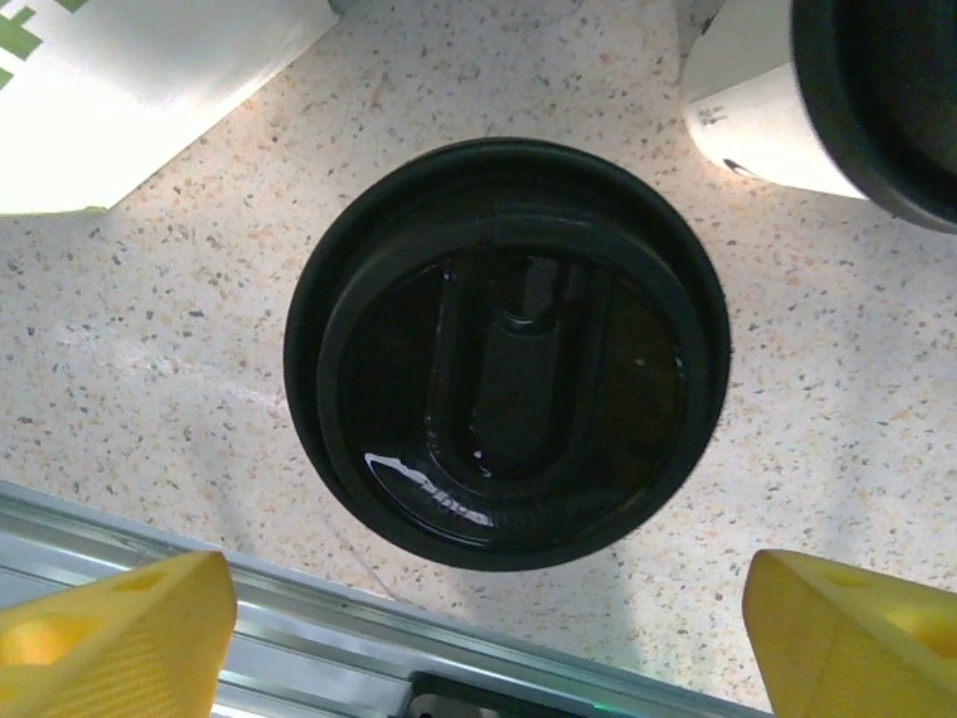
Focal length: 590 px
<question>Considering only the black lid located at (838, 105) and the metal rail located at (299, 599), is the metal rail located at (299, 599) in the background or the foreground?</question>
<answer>the background</answer>
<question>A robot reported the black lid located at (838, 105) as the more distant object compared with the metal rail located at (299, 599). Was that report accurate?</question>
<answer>no</answer>
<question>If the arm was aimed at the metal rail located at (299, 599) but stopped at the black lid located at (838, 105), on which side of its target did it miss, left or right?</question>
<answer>right</answer>
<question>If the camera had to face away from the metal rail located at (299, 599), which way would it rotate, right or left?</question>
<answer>right</answer>
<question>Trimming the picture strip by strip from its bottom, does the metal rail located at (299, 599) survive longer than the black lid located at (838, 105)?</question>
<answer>no</answer>
